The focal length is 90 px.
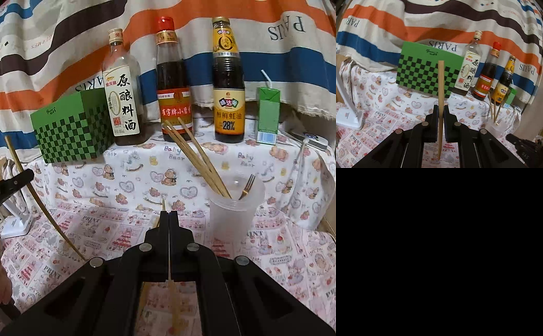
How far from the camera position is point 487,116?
0.322m

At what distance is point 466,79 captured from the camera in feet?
0.967

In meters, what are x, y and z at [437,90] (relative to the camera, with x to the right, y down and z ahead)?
(-0.007, 0.021, 0.252)

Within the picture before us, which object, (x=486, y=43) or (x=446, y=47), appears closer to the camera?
(x=486, y=43)

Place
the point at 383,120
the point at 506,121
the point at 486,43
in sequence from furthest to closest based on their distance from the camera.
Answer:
the point at 506,121
the point at 486,43
the point at 383,120

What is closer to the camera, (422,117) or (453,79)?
(453,79)

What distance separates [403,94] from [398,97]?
25mm

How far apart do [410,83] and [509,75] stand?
0.400 m

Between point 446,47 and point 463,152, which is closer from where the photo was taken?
point 463,152

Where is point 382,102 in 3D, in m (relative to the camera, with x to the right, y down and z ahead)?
(-0.225, 0.072, 0.277)

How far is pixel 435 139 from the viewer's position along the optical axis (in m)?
0.065

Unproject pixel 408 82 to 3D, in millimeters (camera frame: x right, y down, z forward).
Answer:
(-93, -4, 242)

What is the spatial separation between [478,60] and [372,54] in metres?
0.402

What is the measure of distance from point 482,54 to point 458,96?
195 mm

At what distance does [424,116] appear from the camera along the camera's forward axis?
0.309m

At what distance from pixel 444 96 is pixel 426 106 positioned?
0.083 metres

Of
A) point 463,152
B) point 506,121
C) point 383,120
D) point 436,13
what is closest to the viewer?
point 463,152

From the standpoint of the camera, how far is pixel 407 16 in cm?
23.1

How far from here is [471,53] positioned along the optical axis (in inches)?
10.40

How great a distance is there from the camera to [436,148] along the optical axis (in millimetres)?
215

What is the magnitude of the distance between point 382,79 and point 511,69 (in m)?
0.528

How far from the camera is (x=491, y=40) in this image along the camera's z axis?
10.64 inches

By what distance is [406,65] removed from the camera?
0.730 ft
